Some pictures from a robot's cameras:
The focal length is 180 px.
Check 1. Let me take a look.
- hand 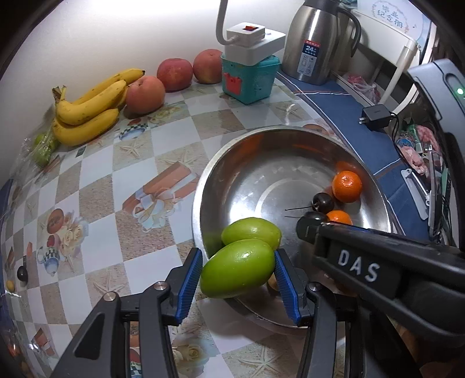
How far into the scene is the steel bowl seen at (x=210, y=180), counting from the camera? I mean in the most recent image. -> Around 6.7 inches.
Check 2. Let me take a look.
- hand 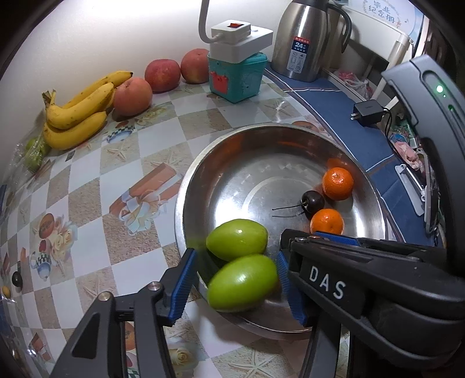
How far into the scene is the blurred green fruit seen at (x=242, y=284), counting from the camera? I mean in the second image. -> Around 4.4 inches.
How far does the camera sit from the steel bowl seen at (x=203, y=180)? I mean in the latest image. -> Around 6.9 inches.
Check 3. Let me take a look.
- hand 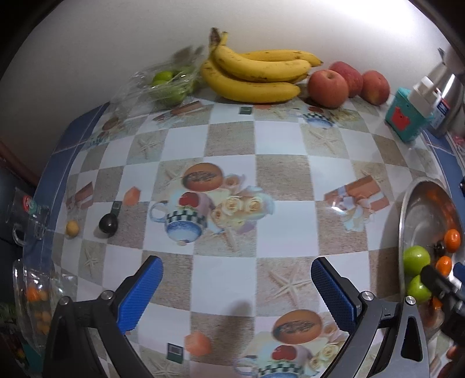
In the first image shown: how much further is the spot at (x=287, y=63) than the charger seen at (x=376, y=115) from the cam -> Around 3.0 inches.
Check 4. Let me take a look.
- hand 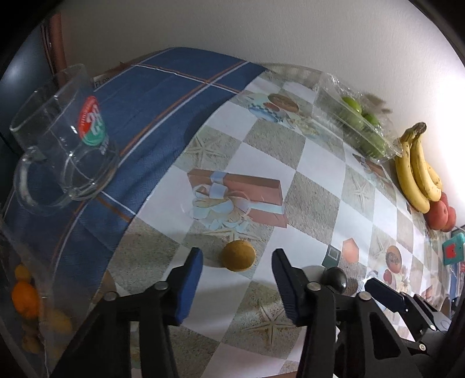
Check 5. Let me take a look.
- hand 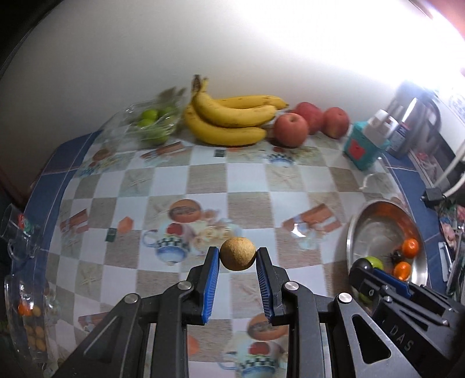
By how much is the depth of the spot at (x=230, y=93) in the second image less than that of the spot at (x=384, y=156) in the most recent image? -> 4.4 inches.
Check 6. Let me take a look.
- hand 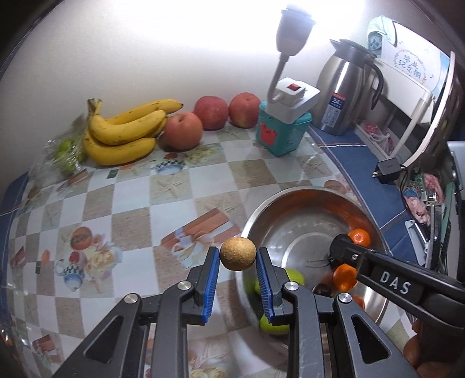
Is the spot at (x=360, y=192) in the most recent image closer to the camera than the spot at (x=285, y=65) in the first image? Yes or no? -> Yes.
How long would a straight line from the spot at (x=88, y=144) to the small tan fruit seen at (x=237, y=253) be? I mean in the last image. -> Around 13.9 inches.
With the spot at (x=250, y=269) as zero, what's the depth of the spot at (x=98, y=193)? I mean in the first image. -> Around 3.3 inches.
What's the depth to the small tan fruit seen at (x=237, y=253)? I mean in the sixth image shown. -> Around 4.4 inches.
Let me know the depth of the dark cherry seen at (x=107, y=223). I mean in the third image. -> Around 7.2 inches.
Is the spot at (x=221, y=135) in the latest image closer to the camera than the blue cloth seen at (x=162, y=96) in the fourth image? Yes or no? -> No.
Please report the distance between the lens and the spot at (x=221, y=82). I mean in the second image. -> Around 9.5 inches.
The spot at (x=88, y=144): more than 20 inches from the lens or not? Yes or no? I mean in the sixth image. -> No.
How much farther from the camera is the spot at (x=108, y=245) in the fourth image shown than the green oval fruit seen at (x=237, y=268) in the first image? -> 0.9 inches.
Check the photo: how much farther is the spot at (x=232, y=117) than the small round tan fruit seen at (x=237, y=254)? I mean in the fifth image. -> Around 7.4 inches.
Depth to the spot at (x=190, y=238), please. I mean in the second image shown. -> Around 5.8 inches.
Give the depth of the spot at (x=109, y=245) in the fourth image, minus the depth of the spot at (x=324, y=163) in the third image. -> -3.0 inches.
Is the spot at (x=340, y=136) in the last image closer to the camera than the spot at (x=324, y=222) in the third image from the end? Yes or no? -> No.
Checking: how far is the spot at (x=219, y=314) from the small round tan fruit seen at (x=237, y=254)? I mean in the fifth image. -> Around 5.3 inches.
